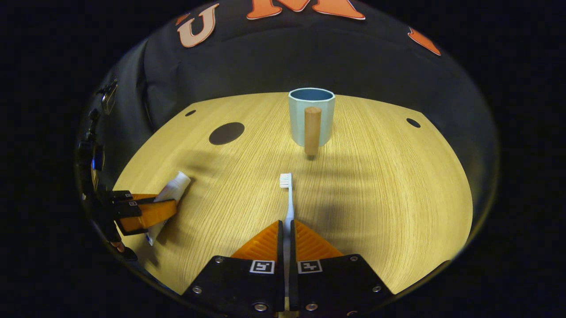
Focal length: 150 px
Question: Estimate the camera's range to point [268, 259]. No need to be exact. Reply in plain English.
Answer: The camera is separated from point [268, 259] by 0.07 m.

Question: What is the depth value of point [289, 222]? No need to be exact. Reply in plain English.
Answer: Point [289, 222] sits 0.14 m from the camera.

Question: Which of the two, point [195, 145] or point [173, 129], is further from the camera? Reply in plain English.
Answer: Seen from the camera, of point [195, 145] and point [173, 129] the further one is point [173, 129].

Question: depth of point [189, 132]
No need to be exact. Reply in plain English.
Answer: From the lens, point [189, 132] is about 0.36 m away.

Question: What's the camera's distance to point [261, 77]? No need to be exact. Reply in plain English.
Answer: By my estimate, point [261, 77] is 0.44 m from the camera.

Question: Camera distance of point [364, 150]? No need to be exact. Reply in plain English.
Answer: Measured from the camera, point [364, 150] is 0.24 m away.

